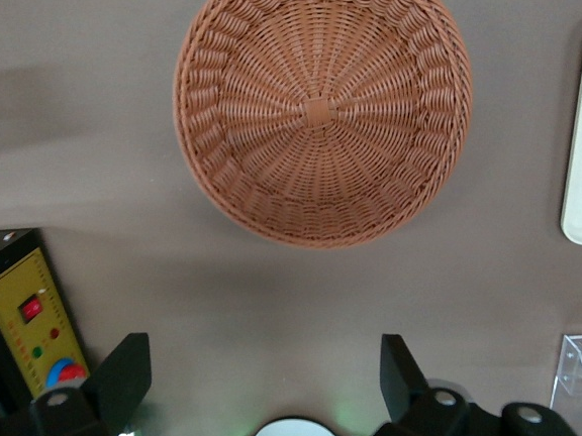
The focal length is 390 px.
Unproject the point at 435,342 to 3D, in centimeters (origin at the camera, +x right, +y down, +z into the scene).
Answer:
(20.7, 17.8, 55.5)

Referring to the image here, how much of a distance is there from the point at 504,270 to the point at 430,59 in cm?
29.2

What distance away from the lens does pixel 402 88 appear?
1.339ft

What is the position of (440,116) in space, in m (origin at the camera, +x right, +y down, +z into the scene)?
(0.152, -0.103, 0.394)

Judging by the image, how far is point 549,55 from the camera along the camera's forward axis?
0.396 metres

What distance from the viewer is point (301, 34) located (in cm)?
39.6

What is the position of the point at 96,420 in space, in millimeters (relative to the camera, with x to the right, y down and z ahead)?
(-47, 49, 96)

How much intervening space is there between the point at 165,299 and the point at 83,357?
16.8cm

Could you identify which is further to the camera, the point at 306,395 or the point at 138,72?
the point at 306,395

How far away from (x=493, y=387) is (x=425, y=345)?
0.134m

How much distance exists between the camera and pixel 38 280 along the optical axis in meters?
0.515

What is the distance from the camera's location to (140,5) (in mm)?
406

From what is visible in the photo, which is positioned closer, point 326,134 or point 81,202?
point 326,134

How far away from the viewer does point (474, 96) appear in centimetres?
41.7

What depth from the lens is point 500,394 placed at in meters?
0.587

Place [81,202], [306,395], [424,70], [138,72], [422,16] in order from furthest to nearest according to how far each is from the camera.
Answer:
[306,395] → [81,202] → [138,72] → [424,70] → [422,16]

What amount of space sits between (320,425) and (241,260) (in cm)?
31.5

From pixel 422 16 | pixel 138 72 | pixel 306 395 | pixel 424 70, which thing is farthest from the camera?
pixel 306 395

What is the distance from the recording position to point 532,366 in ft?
1.842

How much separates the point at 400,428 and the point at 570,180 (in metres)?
0.472

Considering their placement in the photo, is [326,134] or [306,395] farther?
[306,395]

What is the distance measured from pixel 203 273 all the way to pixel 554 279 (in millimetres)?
462

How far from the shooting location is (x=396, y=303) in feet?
1.748
